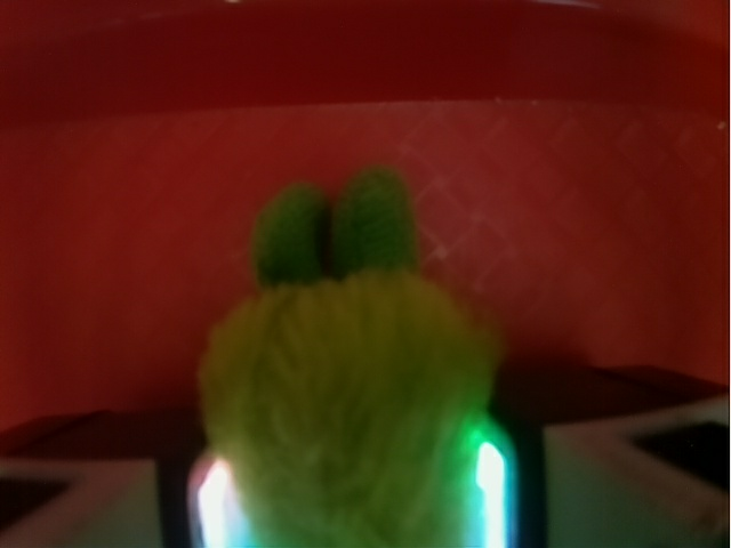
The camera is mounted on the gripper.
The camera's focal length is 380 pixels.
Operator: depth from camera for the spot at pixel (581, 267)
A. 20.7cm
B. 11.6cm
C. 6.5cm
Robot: C
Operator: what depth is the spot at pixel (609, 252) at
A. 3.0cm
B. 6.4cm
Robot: B
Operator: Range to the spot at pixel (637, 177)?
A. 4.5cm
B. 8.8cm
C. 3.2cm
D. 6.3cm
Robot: D
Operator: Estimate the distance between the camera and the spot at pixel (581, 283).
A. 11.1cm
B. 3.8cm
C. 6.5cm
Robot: C
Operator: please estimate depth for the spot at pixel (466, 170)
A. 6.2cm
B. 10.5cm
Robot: A
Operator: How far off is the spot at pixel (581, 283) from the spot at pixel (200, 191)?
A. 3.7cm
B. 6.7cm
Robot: B
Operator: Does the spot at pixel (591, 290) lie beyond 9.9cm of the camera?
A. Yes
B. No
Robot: B
